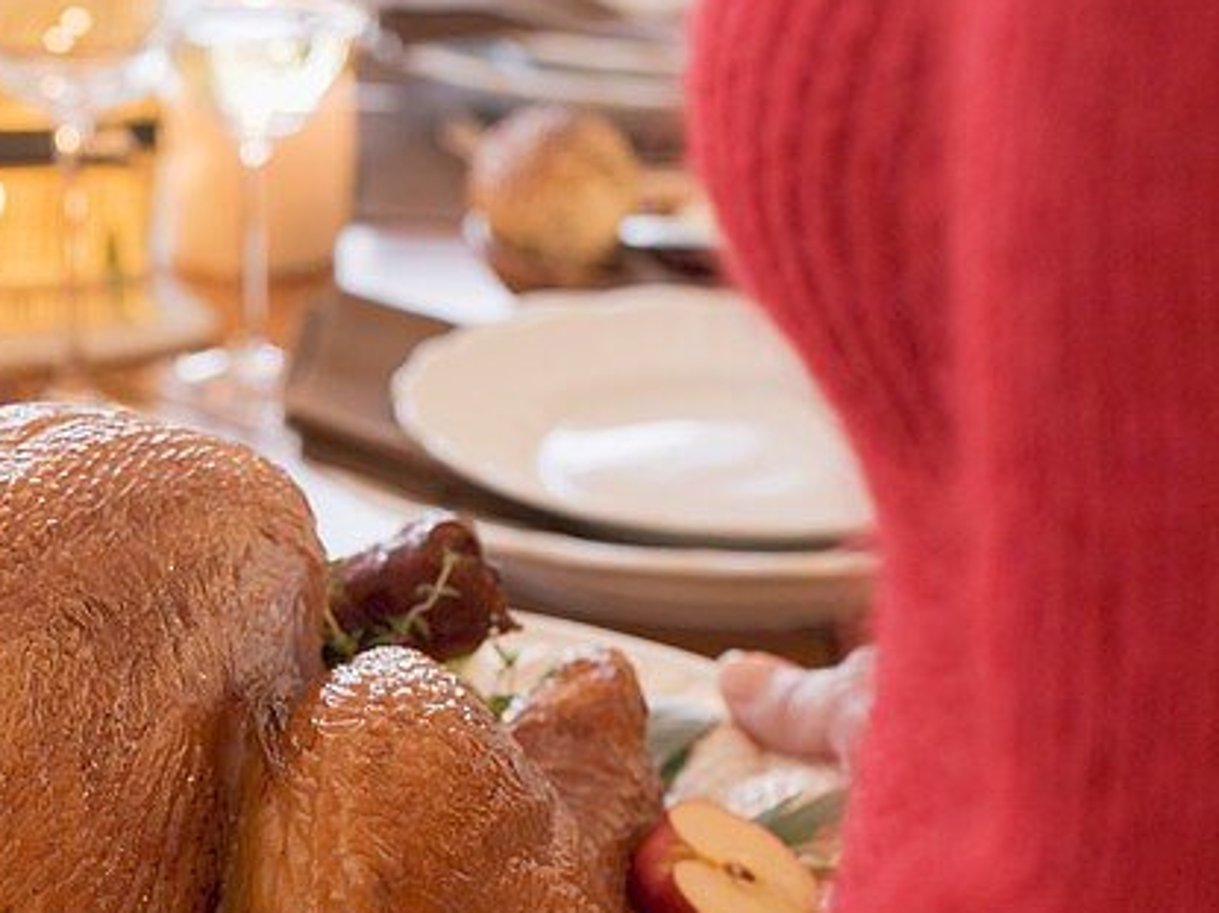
[request] How far does the stacked plate located at (641,462) lie from the point of view of this shot?
[reply] approx. 4.9 feet
[request] I want to know how far the wine glass located at (262,16) is from the camera.
[reply] approx. 5.2 feet
